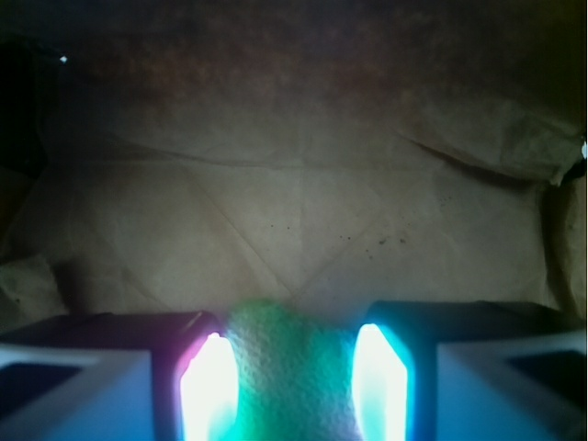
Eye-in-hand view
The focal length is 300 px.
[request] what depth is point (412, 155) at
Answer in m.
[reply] around 0.090 meters
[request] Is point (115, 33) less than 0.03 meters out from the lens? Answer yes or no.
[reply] no
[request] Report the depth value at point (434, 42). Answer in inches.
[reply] around 2.6 inches
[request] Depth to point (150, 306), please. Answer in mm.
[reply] around 73 millimeters
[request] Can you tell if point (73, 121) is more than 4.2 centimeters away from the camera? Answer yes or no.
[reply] yes
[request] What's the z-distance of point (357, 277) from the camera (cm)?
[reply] around 8.1 centimeters
